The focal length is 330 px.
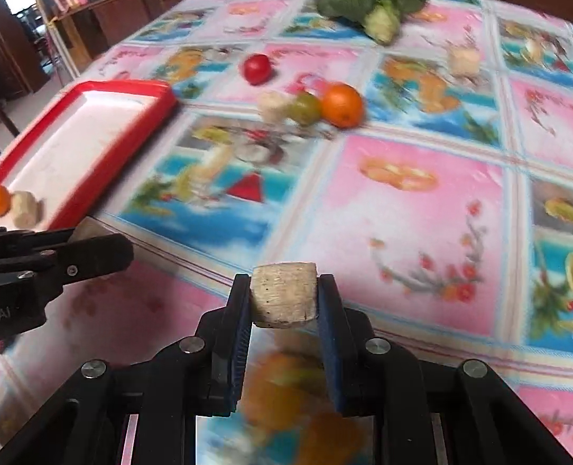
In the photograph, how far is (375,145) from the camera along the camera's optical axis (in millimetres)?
223

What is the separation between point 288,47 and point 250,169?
0.653ft

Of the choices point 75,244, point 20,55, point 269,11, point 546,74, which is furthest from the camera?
point 20,55

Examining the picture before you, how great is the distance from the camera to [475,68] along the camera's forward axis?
244mm

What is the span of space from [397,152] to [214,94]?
189 mm

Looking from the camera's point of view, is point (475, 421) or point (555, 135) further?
point (555, 135)

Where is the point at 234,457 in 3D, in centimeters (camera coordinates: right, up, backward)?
(-2.4, -11.0, -12.9)

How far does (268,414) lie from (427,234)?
131 millimetres

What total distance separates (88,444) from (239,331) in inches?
2.06

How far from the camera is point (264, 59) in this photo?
27.6cm

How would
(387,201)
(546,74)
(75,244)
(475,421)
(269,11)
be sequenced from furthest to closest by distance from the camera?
(269,11)
(546,74)
(387,201)
(75,244)
(475,421)

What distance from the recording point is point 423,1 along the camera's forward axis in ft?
0.915

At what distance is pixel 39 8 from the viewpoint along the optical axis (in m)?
1.214

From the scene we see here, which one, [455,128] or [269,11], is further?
[269,11]

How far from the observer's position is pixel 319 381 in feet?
0.480

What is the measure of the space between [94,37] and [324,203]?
225.0 centimetres

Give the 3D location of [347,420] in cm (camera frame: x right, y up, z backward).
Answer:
(2.9, -8.9, -13.3)

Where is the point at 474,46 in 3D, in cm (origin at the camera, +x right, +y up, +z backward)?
(22.4, 21.1, -28.9)

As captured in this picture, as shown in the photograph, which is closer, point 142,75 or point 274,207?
point 274,207

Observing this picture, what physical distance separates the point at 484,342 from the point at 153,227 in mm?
218

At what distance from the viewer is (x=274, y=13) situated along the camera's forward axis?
1.304 ft

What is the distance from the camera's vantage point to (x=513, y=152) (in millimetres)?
199

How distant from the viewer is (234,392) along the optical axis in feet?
0.233
